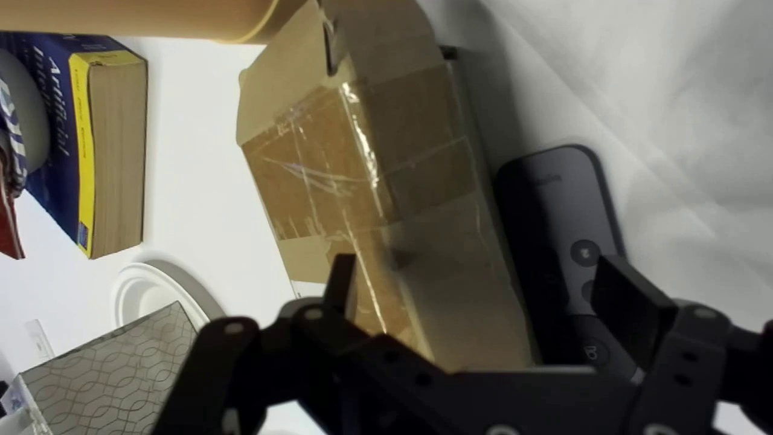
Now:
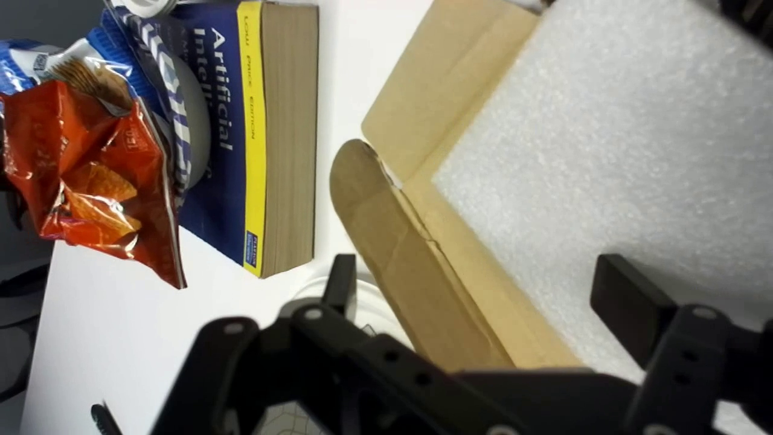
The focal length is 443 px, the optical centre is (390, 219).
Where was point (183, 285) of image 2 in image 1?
[21, 256]
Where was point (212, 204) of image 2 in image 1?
[53, 187]
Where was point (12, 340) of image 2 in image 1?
out of view
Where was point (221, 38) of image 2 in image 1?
[57, 69]
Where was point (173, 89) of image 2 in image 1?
[8, 112]
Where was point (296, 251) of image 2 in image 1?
[124, 238]
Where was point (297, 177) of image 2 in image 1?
[125, 186]
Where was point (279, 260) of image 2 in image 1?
[108, 246]
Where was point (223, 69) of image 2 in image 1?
[59, 92]
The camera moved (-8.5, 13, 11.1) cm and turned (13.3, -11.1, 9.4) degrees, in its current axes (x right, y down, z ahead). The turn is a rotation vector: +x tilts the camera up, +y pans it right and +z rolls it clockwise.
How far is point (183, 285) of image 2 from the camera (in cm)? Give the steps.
Same point in image 1: (21, 256)
Lens distortion: small
Without the rotation = (21, 256) rotated by (-13.3, 11.1, -9.4) degrees = (149, 402)
Shift in y = 402 - 285 = 117 px
Pixels from centre = 402 - 219 = 183 px
Depth = (focal length × move down - pixels from centre × move ahead) / shift = (443 × 13 - 183 × 11.1) / 117 = (5759 - 2031.3) / 117 = 3727.7 / 117 = 31.9 cm
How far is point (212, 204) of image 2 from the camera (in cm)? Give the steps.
Same point in image 1: (53, 187)
Lens distortion: small
Without the rotation = (53, 187) rotated by (-13.3, 11.1, -9.4) degrees = (174, 332)
Shift in y = 332 - 204 = 128 px
Pixels from centre = 332 - 219 = 113 px
Depth = (focal length × move down - pixels from centre × move ahead) / shift = (443 × 13 - 113 × 11.1) / 128 = (5759 - 1254.3) / 128 = 4504.7 / 128 = 35.2 cm
